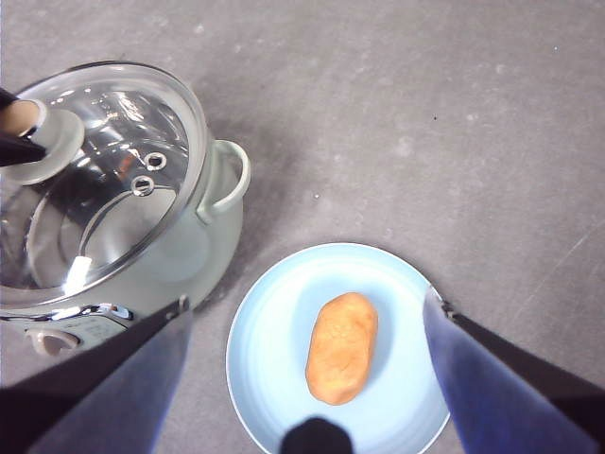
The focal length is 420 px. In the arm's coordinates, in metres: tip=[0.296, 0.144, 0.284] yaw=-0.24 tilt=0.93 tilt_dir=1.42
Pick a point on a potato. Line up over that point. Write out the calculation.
Potato: at (343, 336)
Going straight down, the gripper lands at: (342, 423)
Offset right in the picture ≈ 0.005 m
Offset up in the picture ≈ 0.056 m
Picture right, in the arm's axes = (cos(yaw), sin(yaw)) = (cos(-0.24), sin(-0.24)) = (0.971, -0.238)
Picture up, in the arm's axes = (-sin(yaw), cos(yaw)) = (0.238, 0.971)
Move = offset right × picture right + offset up × picture up = 0.005 × (0.971, -0.238) + 0.056 × (0.238, 0.971) = (0.018, 0.053) m
Target = tip + move = (0.296, 0.144) + (0.018, 0.053) = (0.314, 0.197) m
Length of the move = √(0.018² + 0.053²) = 0.056 m
Lined up to begin with (within 0.02 m)? 0.056 ≥ 0.02, so no
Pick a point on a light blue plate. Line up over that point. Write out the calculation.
Light blue plate: at (398, 415)
Going straight down, the gripper lands at: (342, 423)
Offset right in the picture ≈ 0.047 m
Offset up in the picture ≈ 0.005 m
Picture right, in the arm's axes = (cos(yaw), sin(yaw)) = (cos(-0.24), sin(-0.24)) = (0.971, -0.238)
Picture up, in the arm's axes = (-sin(yaw), cos(yaw)) = (0.238, 0.971)
Move = offset right × picture right + offset up × picture up = 0.047 × (0.971, -0.238) + 0.005 × (0.238, 0.971) = (0.047, -0.006) m
Target = tip + move = (0.296, 0.144) + (0.047, -0.006) = (0.343, 0.138) m
Length of the move = √(0.047² + (-0.006)²) = 0.047 m
Lined up to begin with (within 0.02 m)? 0.047 ≥ 0.02, so no
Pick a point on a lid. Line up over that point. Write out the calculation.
Lid: at (74, 227)
Going straight down, the gripper lands at: (342, 423)
Offset right in the picture ≈ -0.279 m
Offset up in the picture ≈ 0.188 m
Picture right, in the arm's axes = (cos(yaw), sin(yaw)) = (cos(-0.24), sin(-0.24)) = (0.971, -0.238)
Picture up, in the arm's axes = (-sin(yaw), cos(yaw)) = (0.238, 0.971)
Move = offset right × picture right + offset up × picture up = -0.279 × (0.971, -0.238) + 0.188 × (0.238, 0.971) = (-0.226, 0.249) m
Target = tip + move = (0.296, 0.144) + (-0.226, 0.249) = (0.070, 0.393) m
Length of the move = √((-0.226)² + 0.249²) = 0.336 m
Lined up to begin with (within 0.02 m)? 0.336 ≥ 0.02, so no
